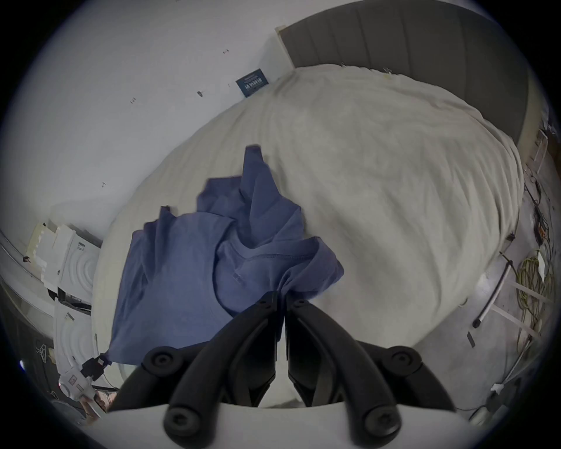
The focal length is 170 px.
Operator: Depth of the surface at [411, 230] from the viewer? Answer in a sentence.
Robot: It's roughly 6.0 inches from the lens.
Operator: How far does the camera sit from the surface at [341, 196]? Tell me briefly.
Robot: Approximately 8.3 inches.
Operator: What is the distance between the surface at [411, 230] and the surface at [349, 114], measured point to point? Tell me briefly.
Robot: approx 10.6 inches
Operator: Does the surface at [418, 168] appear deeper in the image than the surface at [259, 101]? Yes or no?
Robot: No.
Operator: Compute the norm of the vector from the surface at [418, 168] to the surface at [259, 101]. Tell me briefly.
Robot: Somewhere around 23.2 inches.
